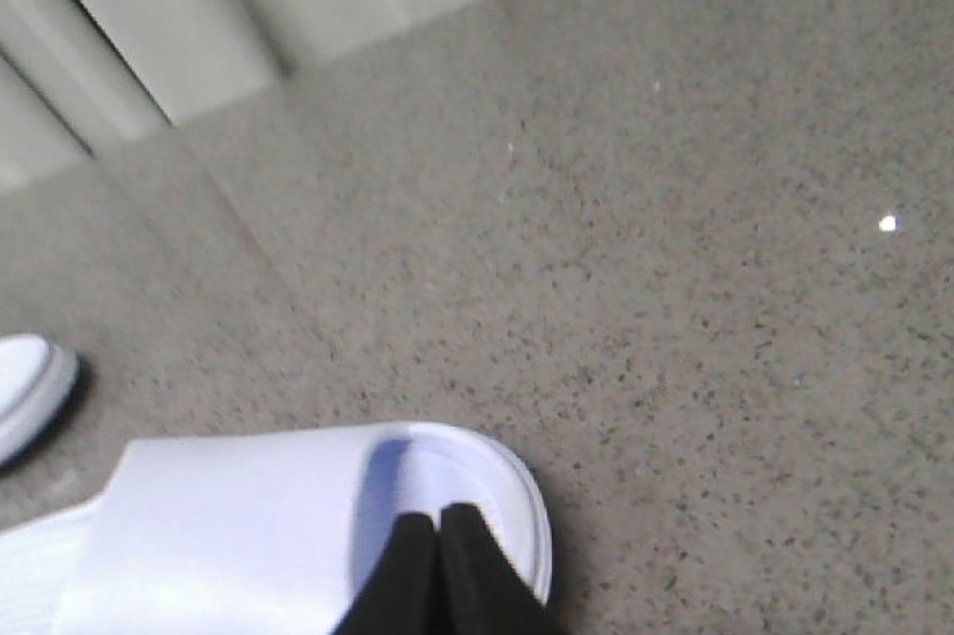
[request] Does the end effector need a leftward or rightward shift to align with the slipper located at column 134, row 621?
(a) right (b) left
[reply] b
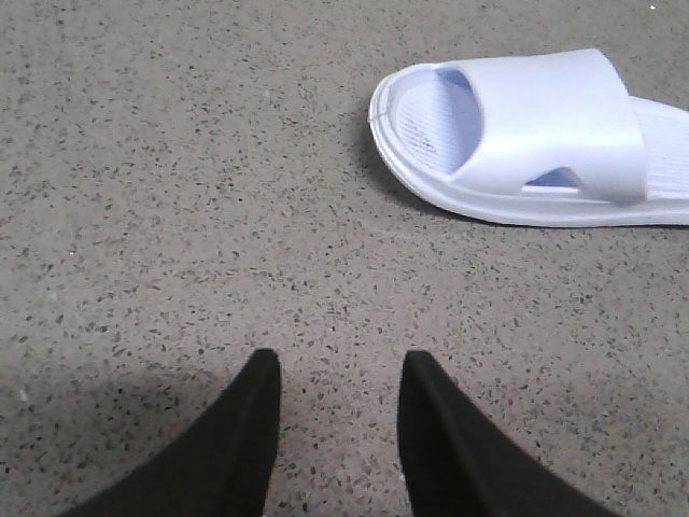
[request] Does the end effector need a leftward or rightward shift to align with the slipper?
(a) right (b) left
[reply] a
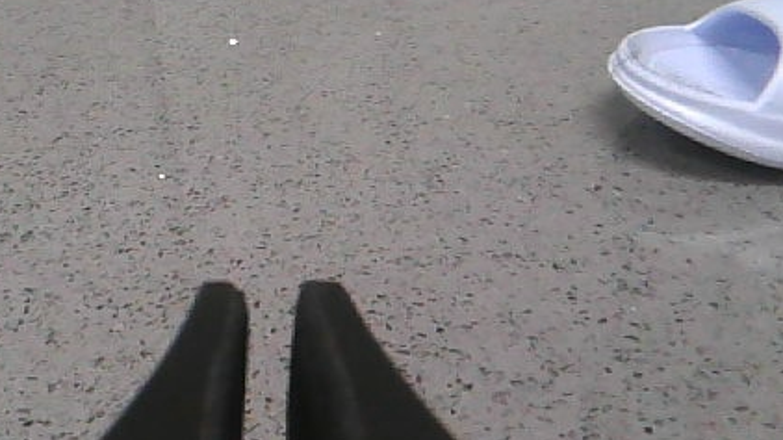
[request] Does the end effector need a leftward or rightward shift to align with the slipper located at column 759, row 78?
(a) right (b) left
[reply] a
